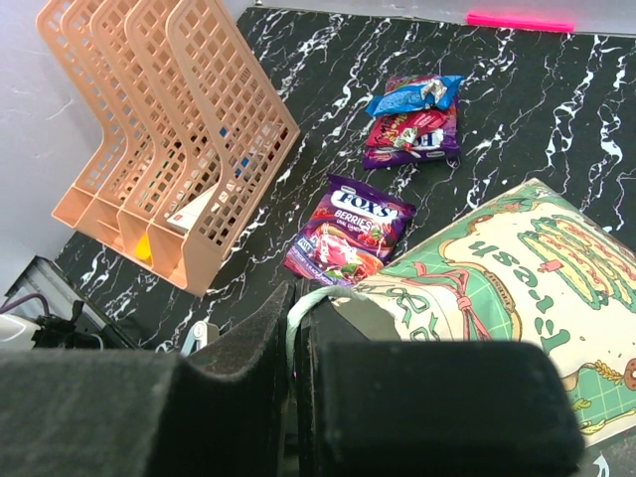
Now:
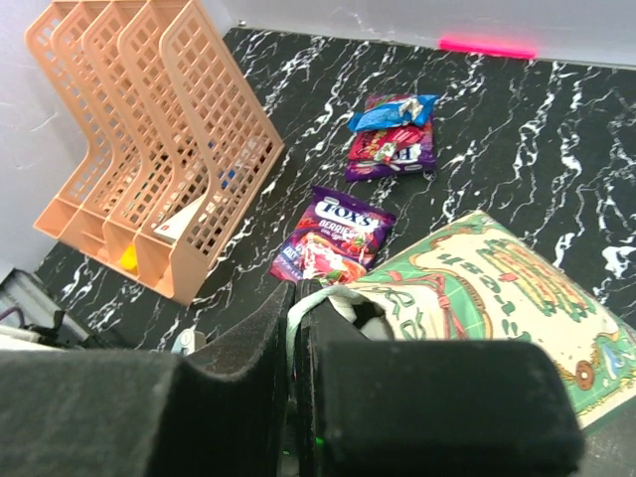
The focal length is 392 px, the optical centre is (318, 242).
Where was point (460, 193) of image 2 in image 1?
[486, 181]
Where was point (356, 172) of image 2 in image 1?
[374, 159]
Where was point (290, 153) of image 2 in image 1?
[306, 139]
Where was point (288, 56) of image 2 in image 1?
[305, 36]
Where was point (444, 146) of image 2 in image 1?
[469, 131]
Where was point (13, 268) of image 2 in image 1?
[35, 256]
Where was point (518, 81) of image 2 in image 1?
[553, 58]
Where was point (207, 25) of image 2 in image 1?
[216, 4]
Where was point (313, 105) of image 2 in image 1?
[331, 88]
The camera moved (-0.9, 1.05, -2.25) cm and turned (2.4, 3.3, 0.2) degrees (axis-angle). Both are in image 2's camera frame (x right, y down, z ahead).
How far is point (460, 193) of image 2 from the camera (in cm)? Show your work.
In image 1: (486, 181)
Lens distortion: small
Without the rotation = (486, 181) rotated by (-2.4, -3.3, -0.2) degrees = (459, 198)
Disparity in y = 198 - 193 = 5 px, too small to triangulate
Estimated depth: about 53.2 cm
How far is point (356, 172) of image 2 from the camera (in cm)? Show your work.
In image 1: (374, 159)
Lens distortion: small
Without the rotation = (374, 159) rotated by (-2.4, -3.3, -0.2) degrees = (351, 176)
Disparity in x = 351 - 356 = -5 px, too small to triangulate
Estimated depth: about 58.8 cm
